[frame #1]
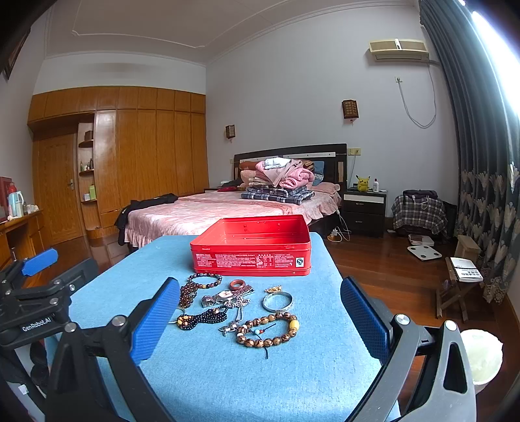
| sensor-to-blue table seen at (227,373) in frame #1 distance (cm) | 16.8 |
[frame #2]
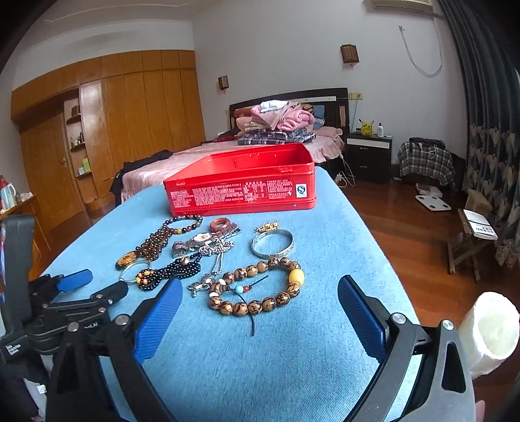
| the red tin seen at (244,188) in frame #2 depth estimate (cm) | 28.4 |
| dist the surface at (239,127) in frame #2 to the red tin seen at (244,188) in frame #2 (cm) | 192.4 |
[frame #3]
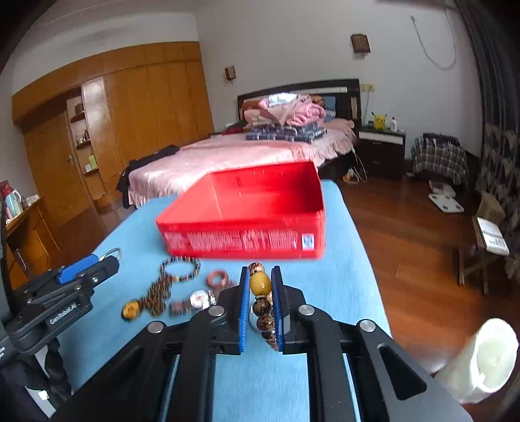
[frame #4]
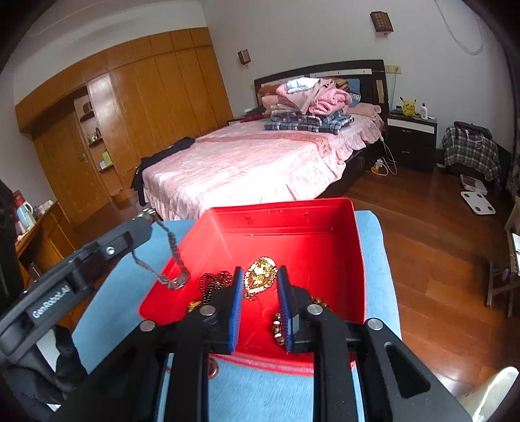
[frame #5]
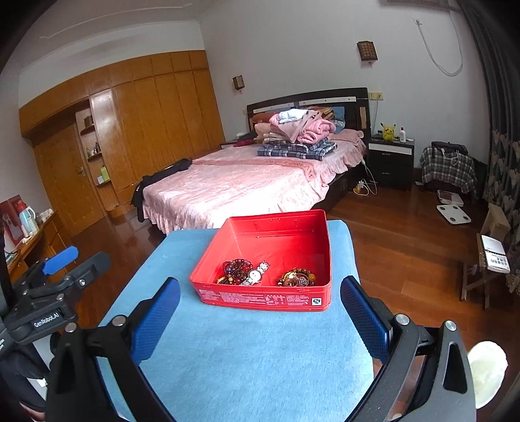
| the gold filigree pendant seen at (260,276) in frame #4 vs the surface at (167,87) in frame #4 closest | gold filigree pendant seen at (260,276) in frame #4 |
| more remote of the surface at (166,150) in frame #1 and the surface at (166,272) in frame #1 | surface at (166,150) in frame #1 |
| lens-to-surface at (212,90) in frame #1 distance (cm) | 347.3 |
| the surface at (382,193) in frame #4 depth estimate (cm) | 121.9 |
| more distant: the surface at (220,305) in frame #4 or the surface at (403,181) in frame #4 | surface at (403,181) in frame #4 |
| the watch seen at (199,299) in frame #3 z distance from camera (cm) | 21.4 |
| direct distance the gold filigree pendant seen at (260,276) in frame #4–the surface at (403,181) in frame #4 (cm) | 165.1 |
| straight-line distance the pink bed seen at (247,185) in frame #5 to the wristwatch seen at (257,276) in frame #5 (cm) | 73.5 |
